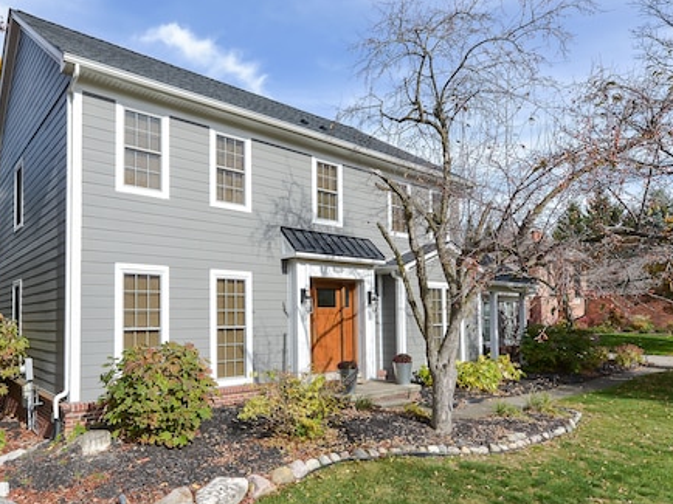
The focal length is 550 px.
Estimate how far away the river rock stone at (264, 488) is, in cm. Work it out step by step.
Opposite edges: (249, 487), (277, 487)
Actual size ≈ 28.8 cm
Size in the image = 277 − 249 = 28 px
Distance from the camera = focal length × actual size / size in the image = 550 × 28.8 / 28 = 565.7 cm
